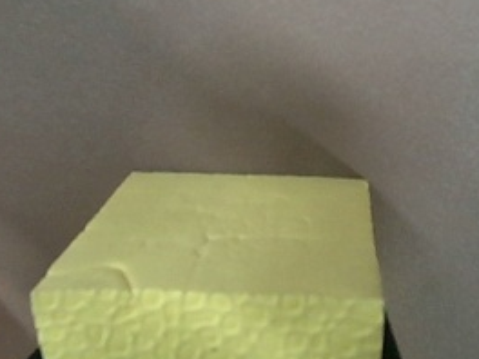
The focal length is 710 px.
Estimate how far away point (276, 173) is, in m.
0.177
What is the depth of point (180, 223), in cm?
14.4
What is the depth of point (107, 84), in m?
0.177
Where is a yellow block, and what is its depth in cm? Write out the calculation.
Location: (207, 318)
Endpoints: (42, 345), (380, 345)
Size in the image = 380 - 42 = 338 px
Actual size ~ 5.7 cm
Depth = focal length * actual size / size in the image = 710 * 5.7 / 338 = 12.0 cm
